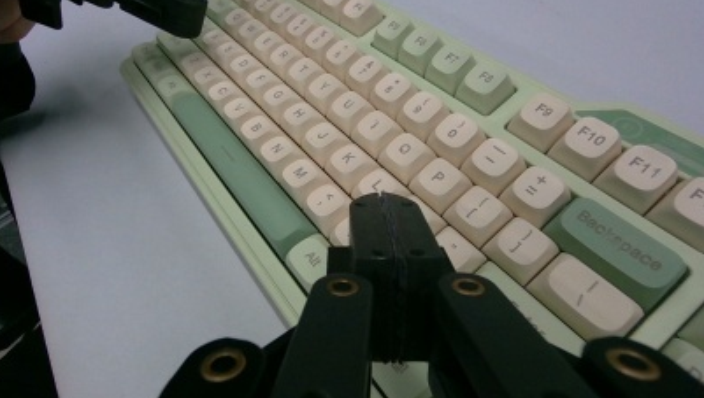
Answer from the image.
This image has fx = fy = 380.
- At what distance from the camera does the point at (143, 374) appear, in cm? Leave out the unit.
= 15.6
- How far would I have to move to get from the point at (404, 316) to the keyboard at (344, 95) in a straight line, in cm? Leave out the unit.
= 12.6
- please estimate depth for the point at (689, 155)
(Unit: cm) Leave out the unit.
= 13.2
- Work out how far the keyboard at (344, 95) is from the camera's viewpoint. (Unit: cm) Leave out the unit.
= 17.8
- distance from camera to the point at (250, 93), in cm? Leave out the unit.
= 20.0
